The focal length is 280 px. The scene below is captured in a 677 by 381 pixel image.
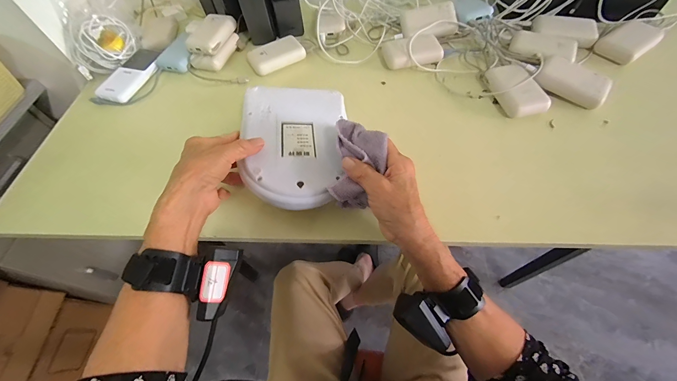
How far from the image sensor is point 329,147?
1.280 feet

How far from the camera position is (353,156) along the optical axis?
0.339 meters

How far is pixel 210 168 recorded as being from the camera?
30.1 cm

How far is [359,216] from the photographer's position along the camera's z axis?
0.381 m

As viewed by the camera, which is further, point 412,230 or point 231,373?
point 231,373

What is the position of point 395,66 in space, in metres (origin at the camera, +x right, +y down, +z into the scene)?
(0.103, -0.226, 0.518)

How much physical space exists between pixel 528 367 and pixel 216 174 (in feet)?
1.250

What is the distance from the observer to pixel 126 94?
21.05 inches

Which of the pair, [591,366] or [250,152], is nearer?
[250,152]

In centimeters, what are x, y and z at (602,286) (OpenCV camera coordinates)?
(93.2, 33.9, 100.6)

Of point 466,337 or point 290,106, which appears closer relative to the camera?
point 466,337

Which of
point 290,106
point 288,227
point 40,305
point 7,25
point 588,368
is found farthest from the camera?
point 588,368

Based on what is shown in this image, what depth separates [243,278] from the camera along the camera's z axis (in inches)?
41.14

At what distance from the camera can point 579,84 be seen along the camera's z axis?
0.438 m

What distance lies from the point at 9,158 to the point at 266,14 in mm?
601

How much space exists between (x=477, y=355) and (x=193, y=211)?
1.099 feet

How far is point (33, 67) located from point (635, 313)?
1.794 metres

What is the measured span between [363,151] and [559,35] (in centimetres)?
46.7

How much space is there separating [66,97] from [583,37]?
1069 mm

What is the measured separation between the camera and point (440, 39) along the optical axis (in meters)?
0.553

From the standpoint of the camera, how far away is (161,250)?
0.851ft

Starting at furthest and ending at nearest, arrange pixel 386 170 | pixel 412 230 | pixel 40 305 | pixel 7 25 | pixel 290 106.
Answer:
1. pixel 40 305
2. pixel 7 25
3. pixel 290 106
4. pixel 386 170
5. pixel 412 230

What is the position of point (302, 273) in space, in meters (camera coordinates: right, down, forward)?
(-0.078, 0.183, 0.625)
